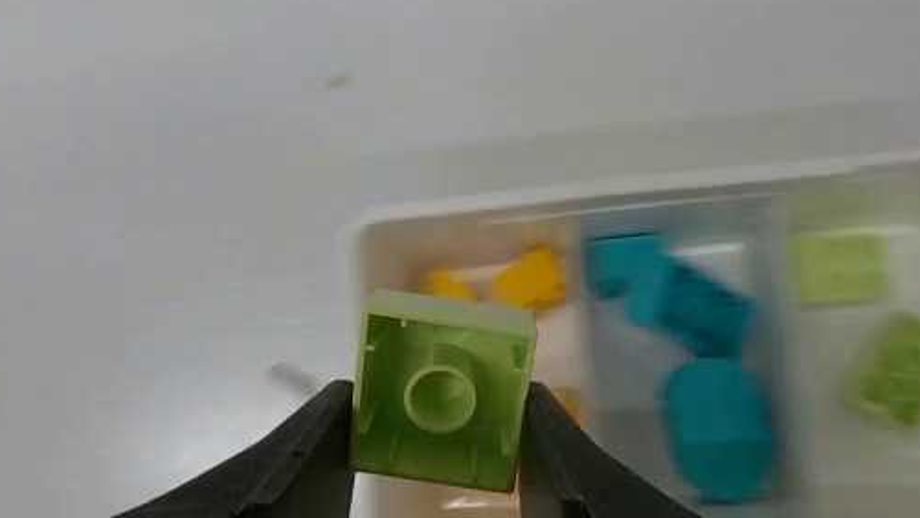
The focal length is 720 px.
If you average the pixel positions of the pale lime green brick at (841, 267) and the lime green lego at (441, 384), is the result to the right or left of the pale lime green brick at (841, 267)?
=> Left.
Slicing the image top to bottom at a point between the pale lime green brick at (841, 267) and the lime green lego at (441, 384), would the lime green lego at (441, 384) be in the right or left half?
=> Left.
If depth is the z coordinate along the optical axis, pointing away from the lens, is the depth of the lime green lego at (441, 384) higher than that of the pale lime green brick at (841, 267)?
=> No.
